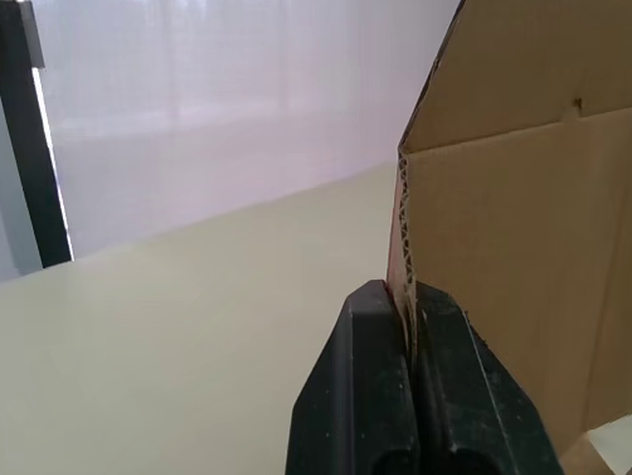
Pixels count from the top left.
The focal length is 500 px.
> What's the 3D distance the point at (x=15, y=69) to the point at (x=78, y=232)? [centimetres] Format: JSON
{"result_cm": 22.9}
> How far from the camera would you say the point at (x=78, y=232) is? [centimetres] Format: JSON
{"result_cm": 72.5}
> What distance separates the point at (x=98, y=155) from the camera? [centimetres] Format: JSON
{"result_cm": 71.1}
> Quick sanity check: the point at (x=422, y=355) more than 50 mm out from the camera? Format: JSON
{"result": true}
